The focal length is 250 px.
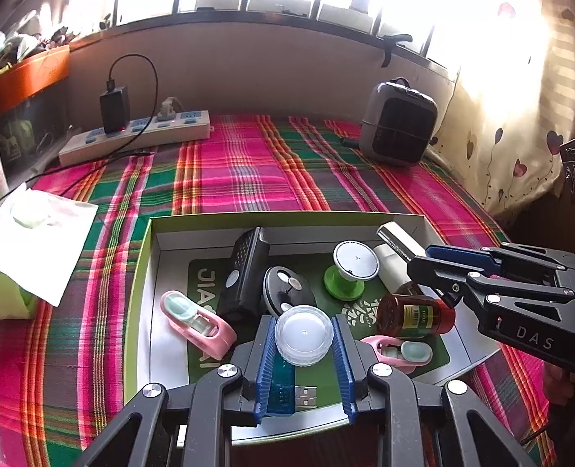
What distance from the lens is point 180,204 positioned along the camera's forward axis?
23.1 centimetres

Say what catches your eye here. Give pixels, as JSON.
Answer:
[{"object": "round clear lidded jar", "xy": [304, 334]}]

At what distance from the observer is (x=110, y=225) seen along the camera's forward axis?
0.201 meters

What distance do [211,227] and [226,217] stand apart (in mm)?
14

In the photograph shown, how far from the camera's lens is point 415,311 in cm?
14.4

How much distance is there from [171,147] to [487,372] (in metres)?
0.457

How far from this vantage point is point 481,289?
100 mm

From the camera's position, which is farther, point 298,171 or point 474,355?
point 298,171

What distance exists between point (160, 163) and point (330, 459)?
13.45 inches

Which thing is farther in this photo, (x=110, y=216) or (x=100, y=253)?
(x=110, y=216)

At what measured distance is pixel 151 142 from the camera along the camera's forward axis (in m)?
0.317

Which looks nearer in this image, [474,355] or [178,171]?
[474,355]

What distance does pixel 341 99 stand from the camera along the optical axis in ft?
1.633

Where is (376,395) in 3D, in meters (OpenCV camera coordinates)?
(0.029, 0.052, 0.065)

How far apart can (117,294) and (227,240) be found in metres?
0.097

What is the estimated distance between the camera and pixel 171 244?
0.184 metres

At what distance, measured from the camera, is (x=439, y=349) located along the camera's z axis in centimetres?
15.7

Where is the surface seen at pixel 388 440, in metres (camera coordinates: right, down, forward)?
(0.025, 0.052, 0.044)
